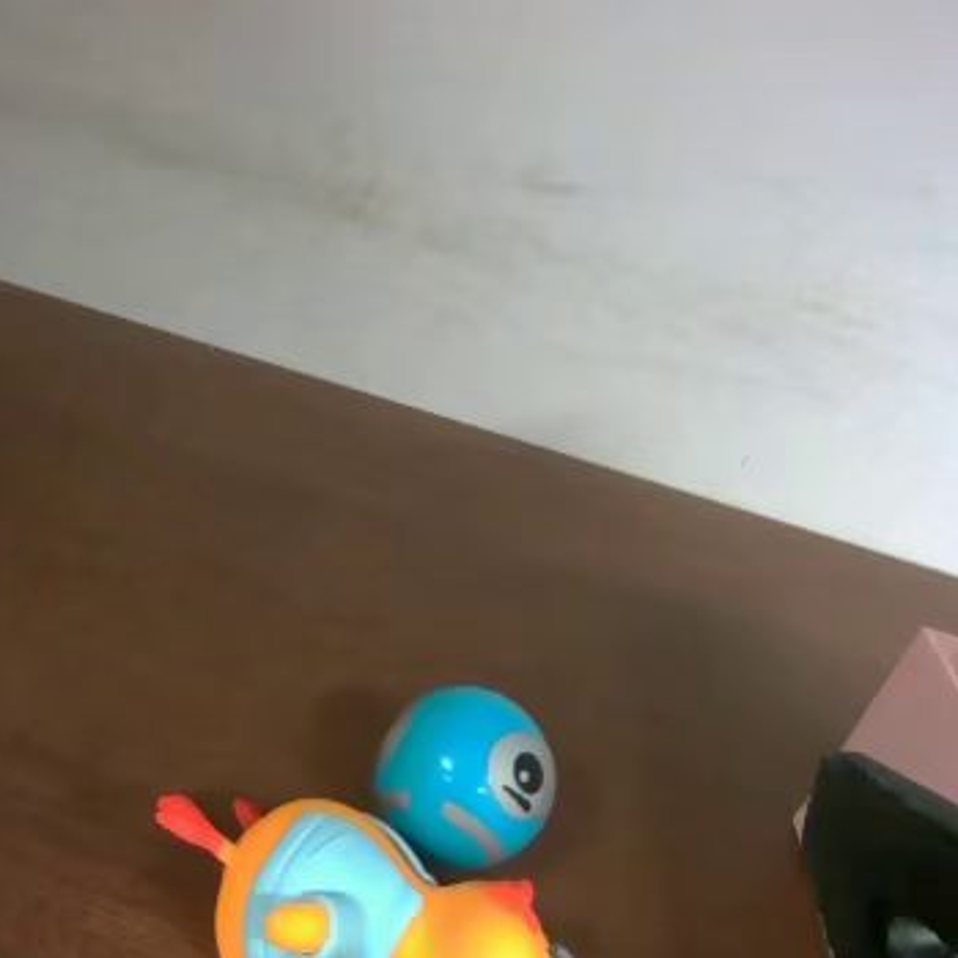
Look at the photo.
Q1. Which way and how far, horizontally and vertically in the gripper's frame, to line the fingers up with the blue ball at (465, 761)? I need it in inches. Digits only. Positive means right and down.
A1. (0.9, 4.8)

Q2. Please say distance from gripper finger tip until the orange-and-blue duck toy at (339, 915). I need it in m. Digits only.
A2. 0.145

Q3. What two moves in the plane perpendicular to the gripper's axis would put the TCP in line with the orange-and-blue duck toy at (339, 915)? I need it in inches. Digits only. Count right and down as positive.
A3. (-0.5, 4.7)

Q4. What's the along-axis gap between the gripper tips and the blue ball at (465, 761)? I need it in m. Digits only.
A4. 0.137

